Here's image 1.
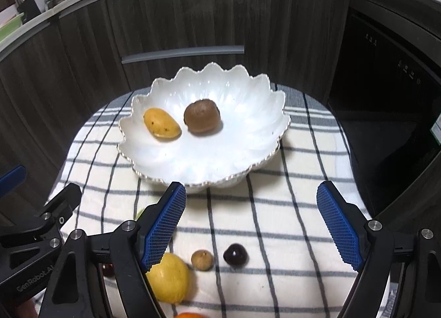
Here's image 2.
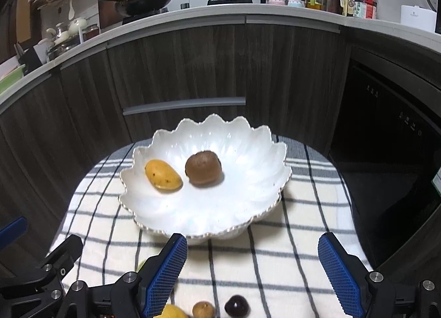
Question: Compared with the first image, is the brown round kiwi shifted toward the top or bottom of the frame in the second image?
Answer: bottom

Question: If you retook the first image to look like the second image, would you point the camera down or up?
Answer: up

